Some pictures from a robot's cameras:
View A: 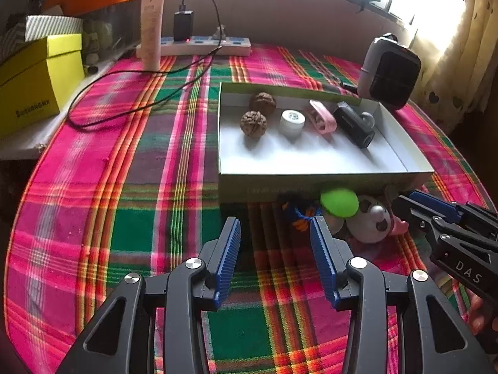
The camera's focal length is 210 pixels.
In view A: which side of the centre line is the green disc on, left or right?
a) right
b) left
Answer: a)
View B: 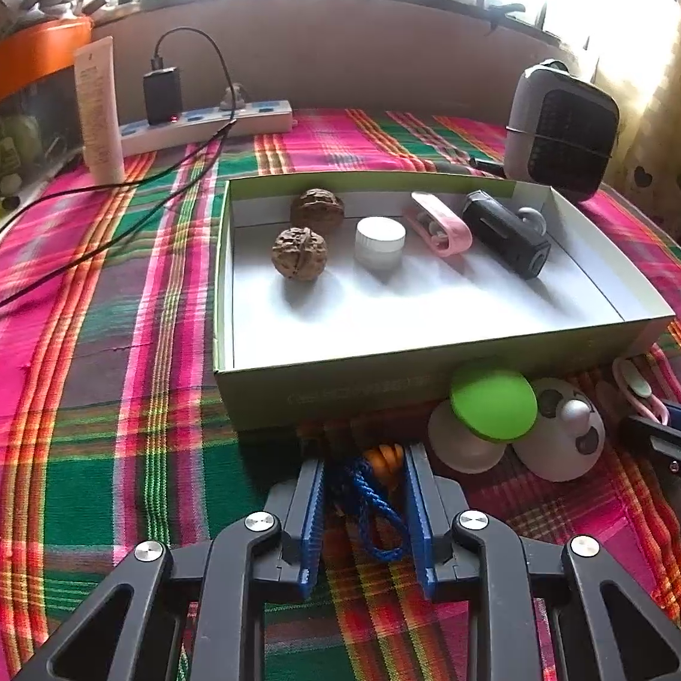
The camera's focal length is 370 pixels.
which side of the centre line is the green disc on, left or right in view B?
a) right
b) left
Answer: a)
